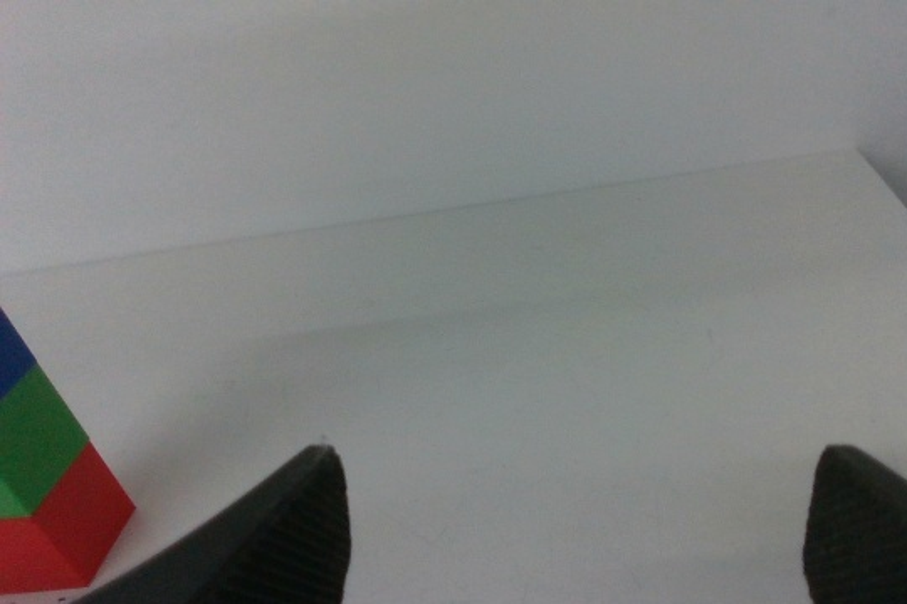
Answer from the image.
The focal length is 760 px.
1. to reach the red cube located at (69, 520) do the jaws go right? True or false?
false
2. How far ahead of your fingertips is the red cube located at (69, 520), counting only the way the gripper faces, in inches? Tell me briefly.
The red cube located at (69, 520) is 7.8 in ahead.
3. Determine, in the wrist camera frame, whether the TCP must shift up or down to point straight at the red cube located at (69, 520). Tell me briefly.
In the picture, down.
